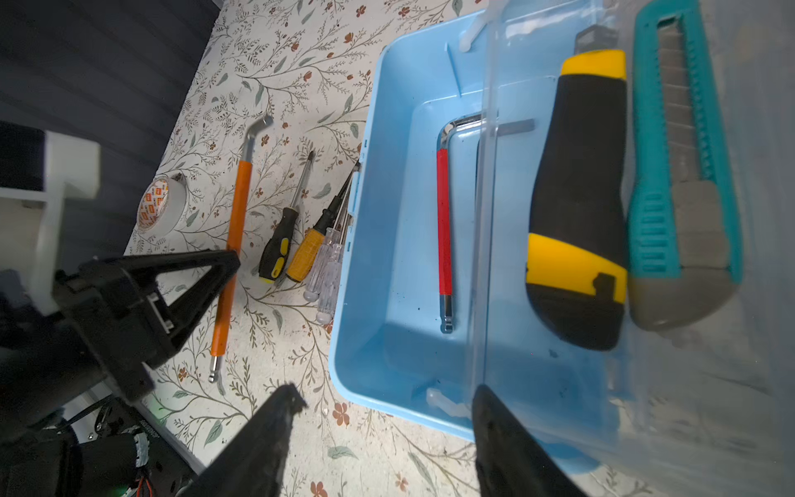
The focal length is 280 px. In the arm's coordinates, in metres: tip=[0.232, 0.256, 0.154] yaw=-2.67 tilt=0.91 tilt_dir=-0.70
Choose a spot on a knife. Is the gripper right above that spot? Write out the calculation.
Knife: at (684, 193)
Going straight down, the gripper lands at: (462, 372)
Gap right in the picture ≈ 0.116 m
Gap up in the picture ≈ 0.072 m
Picture right, in the arm's axes = (cos(yaw), sin(yaw)) = (cos(-2.67), sin(-2.67)) = (-0.891, -0.454)
Picture up, in the arm's axes = (-sin(yaw), cos(yaw)) = (0.454, -0.891)
Move = gap right · picture right + gap up · picture up = 0.116 · (-0.891, -0.454) + 0.072 · (0.454, -0.891) = (-0.071, -0.117) m
Target = tip + move = (0.232, 0.256) + (-0.071, -0.117) = (0.161, 0.139) m
Distance to move = √((-0.071)² + (-0.117)²) = 0.137 m
Lined up (within 0.02 m)? 0.137 ≥ 0.02, so no
